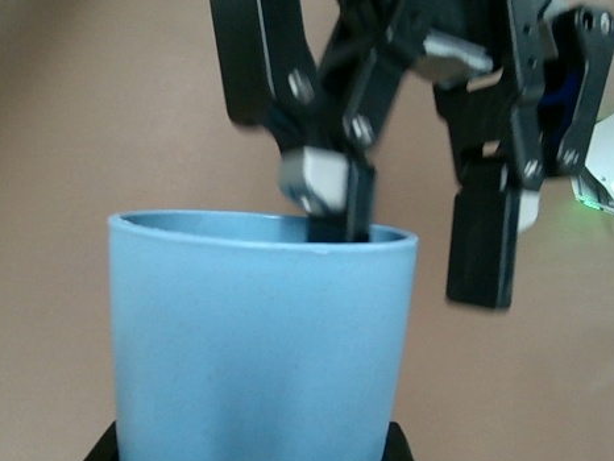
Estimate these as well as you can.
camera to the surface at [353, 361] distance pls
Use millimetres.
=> 113 millimetres
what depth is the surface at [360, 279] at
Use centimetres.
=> 10.7 centimetres
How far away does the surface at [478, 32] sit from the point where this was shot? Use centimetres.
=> 16.4 centimetres
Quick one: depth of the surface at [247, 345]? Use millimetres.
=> 104 millimetres
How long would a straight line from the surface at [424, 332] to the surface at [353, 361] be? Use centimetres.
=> 55.1 centimetres
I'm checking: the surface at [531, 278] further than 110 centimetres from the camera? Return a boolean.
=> False
